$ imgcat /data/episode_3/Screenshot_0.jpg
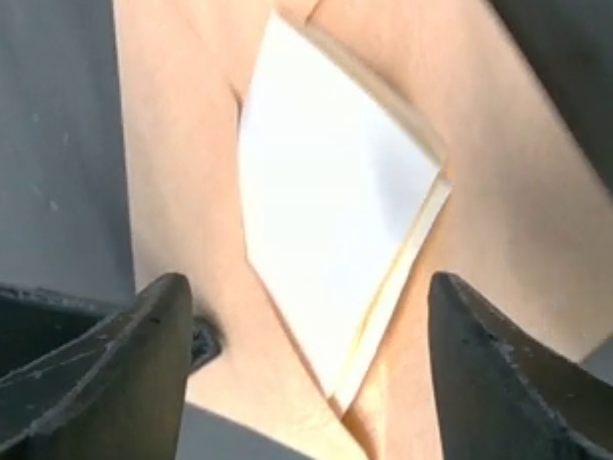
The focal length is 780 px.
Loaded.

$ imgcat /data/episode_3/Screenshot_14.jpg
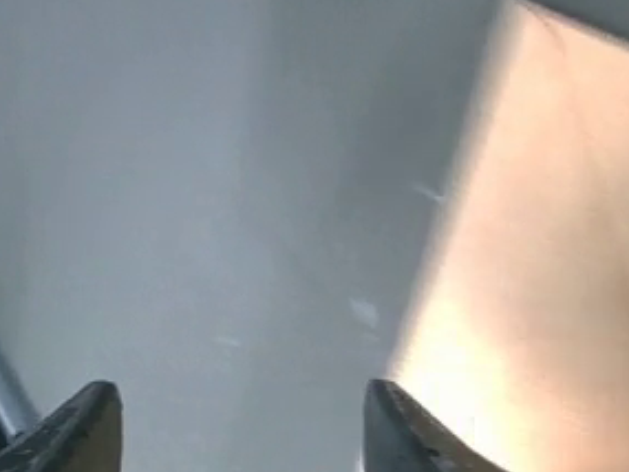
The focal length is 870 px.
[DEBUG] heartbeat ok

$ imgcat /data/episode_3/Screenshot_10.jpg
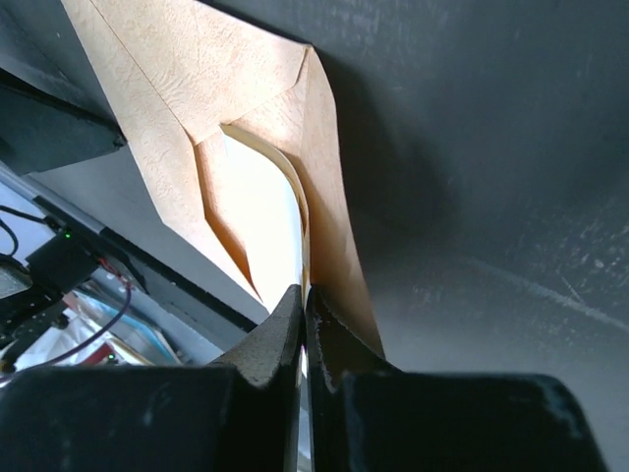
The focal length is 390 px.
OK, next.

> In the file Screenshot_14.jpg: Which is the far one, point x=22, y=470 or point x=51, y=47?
point x=51, y=47
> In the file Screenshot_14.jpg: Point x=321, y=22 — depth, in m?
around 0.201 meters
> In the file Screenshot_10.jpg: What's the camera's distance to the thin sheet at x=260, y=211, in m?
around 0.163 meters
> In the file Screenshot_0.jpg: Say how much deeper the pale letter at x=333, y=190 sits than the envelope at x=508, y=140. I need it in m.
around 0.031 meters
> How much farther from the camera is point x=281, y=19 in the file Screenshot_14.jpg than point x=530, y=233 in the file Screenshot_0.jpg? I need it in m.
0.031 meters
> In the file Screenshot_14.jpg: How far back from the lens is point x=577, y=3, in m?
around 0.151 meters
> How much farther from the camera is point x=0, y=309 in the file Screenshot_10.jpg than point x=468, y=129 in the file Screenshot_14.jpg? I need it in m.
0.222 meters
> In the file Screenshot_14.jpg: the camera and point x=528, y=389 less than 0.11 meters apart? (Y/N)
N
